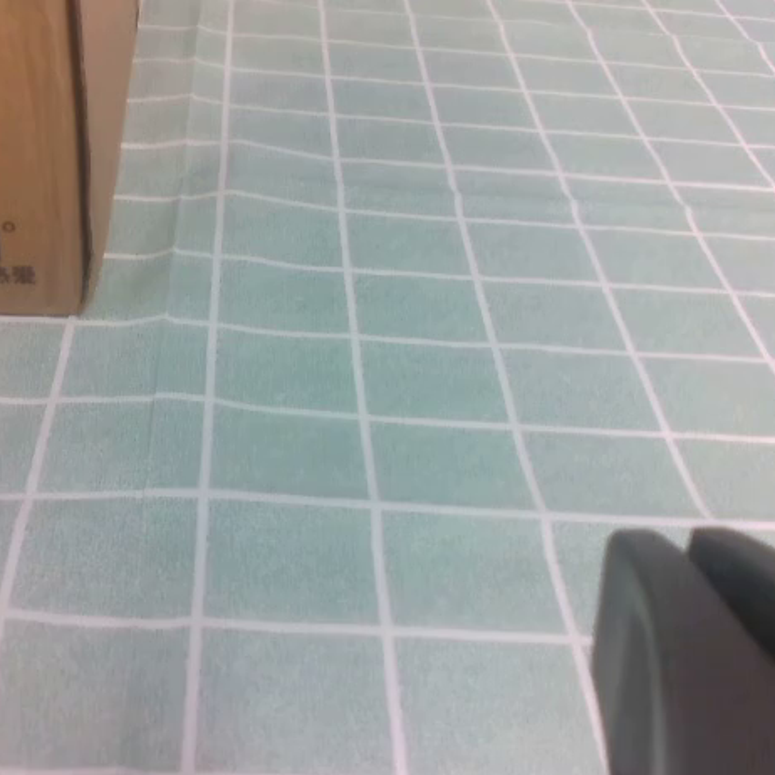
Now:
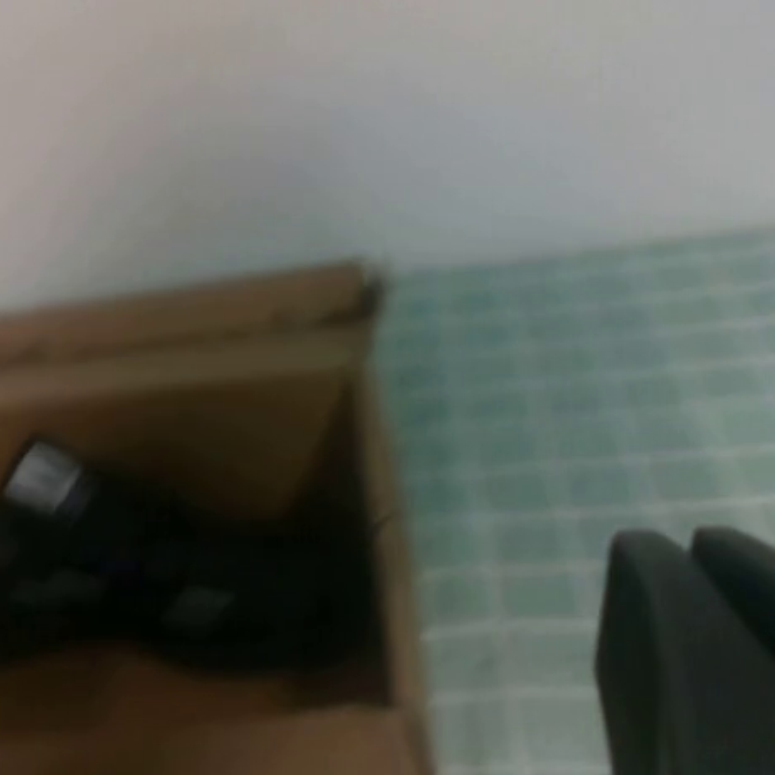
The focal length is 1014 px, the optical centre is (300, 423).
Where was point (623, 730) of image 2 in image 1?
on the gripper
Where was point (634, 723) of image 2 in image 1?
on the gripper
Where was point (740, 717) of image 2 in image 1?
on the gripper
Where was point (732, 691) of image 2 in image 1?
on the gripper
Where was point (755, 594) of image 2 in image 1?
on the gripper
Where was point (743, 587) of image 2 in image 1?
on the gripper
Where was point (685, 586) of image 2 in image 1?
on the gripper
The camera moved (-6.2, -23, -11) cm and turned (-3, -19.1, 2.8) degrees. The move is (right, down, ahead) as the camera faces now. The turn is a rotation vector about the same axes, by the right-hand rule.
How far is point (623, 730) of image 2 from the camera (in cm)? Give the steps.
In image 1: it moves with the camera, so can't triangulate
Depth ≈ 10.9 cm
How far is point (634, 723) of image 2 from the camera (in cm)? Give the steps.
In image 1: it moves with the camera, so can't triangulate
Depth ≈ 10.4 cm
